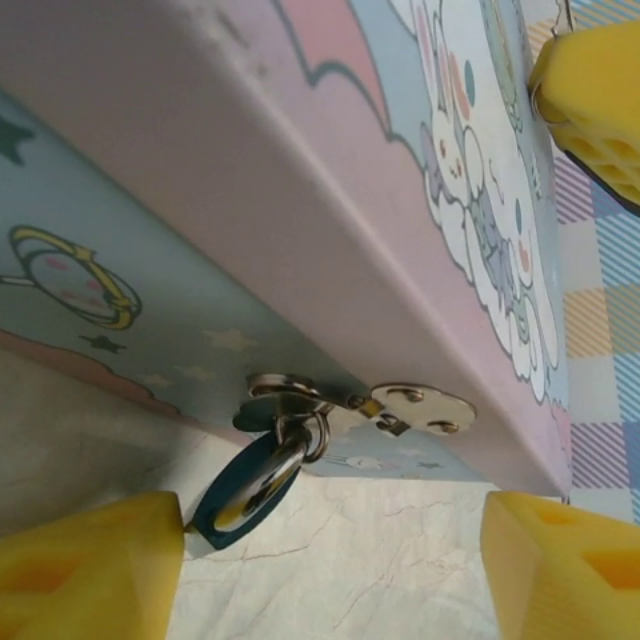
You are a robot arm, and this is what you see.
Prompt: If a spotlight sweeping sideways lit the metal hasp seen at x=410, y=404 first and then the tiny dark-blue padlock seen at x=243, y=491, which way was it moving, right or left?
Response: left

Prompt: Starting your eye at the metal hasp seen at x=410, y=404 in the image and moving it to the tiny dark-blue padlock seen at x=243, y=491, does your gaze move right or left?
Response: left

